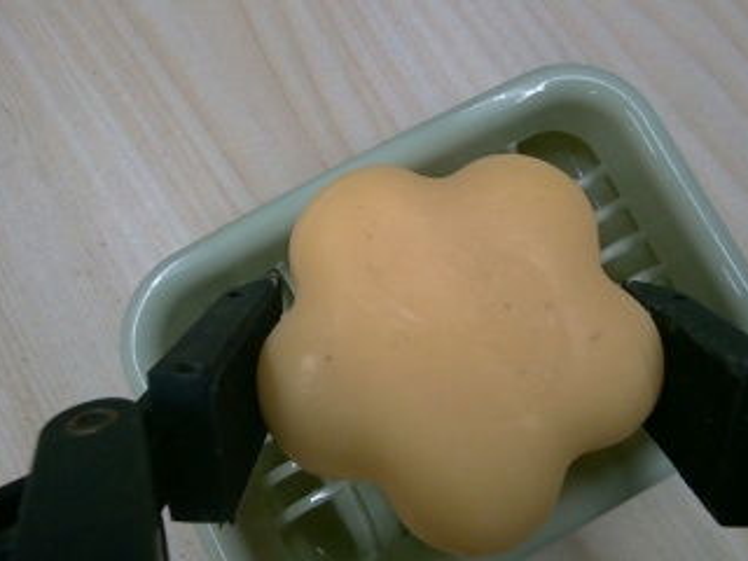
How wide should I open the fingers to get around the orange flower-shaped soap in centimeters?

approximately 5.8 centimeters

How far is the pale green soap dish at x=566, y=115 located from the orange flower-shaped soap at x=461, y=358 in centimeters?

approximately 7.1 centimeters

Could you estimate how far the pale green soap dish is from the camera in centimeters?

approximately 11.4 centimeters

